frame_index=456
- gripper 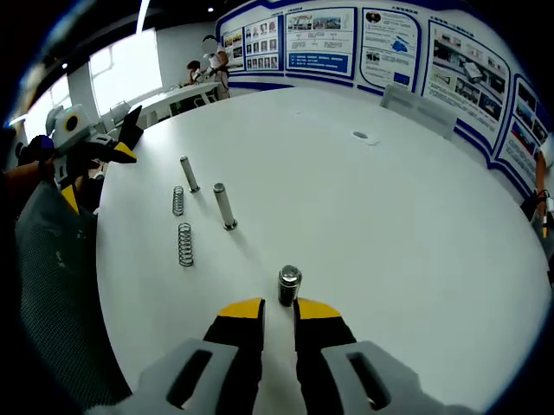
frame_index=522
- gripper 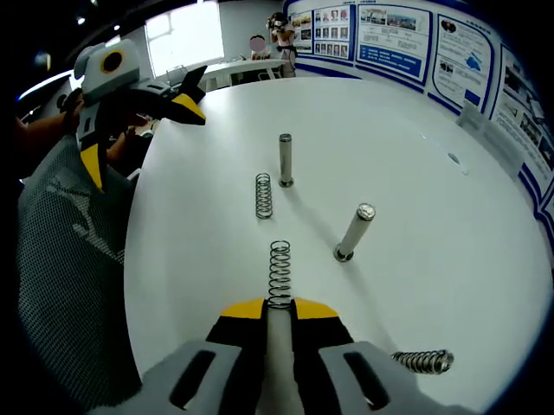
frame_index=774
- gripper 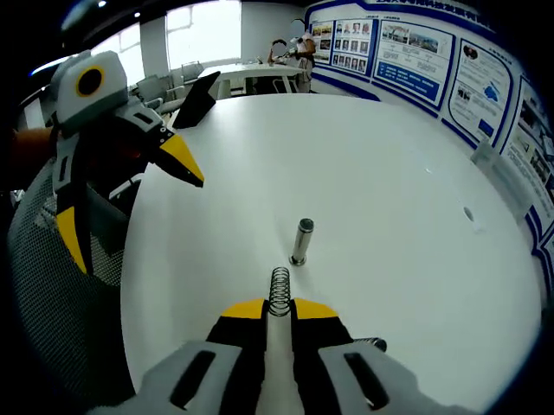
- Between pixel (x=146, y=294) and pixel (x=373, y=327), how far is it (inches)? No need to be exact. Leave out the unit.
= 9
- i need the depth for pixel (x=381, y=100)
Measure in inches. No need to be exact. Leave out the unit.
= 76
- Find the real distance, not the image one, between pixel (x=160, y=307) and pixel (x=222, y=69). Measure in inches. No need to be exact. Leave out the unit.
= 111
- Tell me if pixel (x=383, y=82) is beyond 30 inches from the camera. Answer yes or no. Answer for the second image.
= yes
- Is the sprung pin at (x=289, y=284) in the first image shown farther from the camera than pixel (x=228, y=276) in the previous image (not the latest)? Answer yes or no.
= no
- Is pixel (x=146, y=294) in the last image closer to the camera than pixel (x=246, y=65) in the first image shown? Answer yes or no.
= yes
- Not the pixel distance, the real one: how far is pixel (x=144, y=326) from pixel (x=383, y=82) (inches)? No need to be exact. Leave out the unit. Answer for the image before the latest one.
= 110
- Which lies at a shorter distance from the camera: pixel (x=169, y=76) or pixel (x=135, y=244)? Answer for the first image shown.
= pixel (x=135, y=244)
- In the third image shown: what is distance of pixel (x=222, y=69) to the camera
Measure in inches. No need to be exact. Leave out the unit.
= 73
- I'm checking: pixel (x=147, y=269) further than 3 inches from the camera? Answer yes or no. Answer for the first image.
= yes
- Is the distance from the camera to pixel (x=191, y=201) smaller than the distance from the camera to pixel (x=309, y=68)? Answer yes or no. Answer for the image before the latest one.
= yes
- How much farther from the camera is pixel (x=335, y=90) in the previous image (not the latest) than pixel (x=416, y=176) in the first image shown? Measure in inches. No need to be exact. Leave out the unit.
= 8
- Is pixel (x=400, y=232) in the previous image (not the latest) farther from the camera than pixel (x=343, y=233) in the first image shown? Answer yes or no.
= no
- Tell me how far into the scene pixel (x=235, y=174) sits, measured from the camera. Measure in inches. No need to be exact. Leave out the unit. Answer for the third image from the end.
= 11
